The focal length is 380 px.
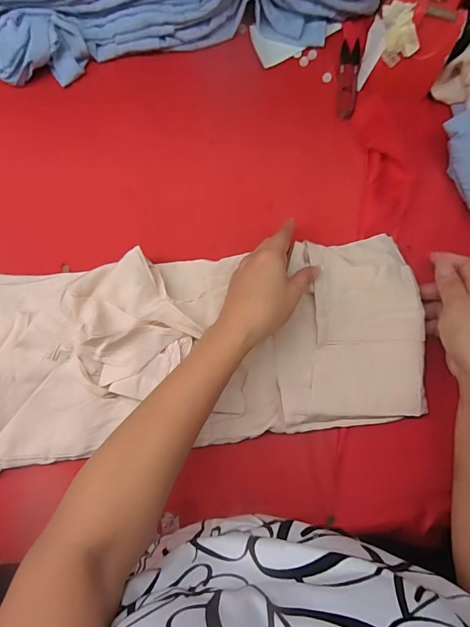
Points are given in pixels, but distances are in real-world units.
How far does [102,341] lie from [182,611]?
240 millimetres

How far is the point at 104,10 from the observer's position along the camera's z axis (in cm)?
45.4

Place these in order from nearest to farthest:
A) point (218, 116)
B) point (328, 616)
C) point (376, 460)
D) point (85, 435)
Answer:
point (328, 616), point (85, 435), point (376, 460), point (218, 116)

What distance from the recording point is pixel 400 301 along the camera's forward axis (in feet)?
1.35

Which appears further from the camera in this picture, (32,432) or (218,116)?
(218,116)

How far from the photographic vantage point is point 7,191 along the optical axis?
449 mm

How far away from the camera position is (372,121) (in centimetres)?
48.2

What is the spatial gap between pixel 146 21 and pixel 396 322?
0.44 m

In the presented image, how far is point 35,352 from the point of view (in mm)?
386

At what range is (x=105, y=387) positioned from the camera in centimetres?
37.3

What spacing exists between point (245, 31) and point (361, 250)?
0.30m

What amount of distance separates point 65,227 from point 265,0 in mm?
347

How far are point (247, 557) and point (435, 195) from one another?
43.0 centimetres

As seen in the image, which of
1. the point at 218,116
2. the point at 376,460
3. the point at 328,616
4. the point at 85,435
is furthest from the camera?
the point at 218,116

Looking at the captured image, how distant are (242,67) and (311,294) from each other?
29.5 cm

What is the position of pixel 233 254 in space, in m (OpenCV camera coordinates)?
(-0.003, -0.065, 0.439)

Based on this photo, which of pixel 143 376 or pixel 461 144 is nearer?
pixel 143 376

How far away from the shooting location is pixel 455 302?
36.7 cm

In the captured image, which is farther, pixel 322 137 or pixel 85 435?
pixel 322 137

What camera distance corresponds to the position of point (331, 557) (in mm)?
251

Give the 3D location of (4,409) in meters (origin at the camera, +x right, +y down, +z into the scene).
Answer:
(-0.247, 0.103, 0.374)

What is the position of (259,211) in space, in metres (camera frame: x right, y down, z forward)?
(0.026, -0.116, 0.457)

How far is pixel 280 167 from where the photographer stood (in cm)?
46.8
